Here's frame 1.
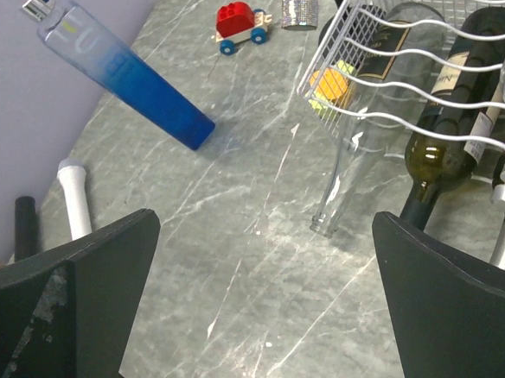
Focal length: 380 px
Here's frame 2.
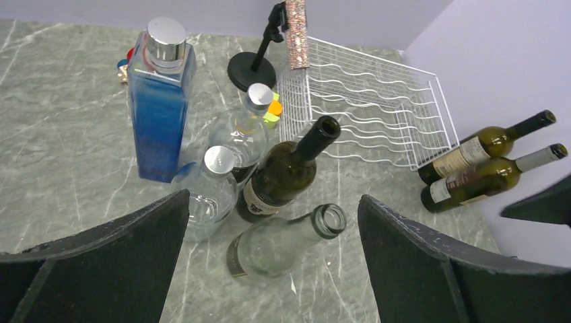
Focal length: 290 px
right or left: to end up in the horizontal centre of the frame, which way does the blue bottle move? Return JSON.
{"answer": "right"}
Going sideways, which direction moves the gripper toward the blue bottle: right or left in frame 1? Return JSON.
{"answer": "left"}
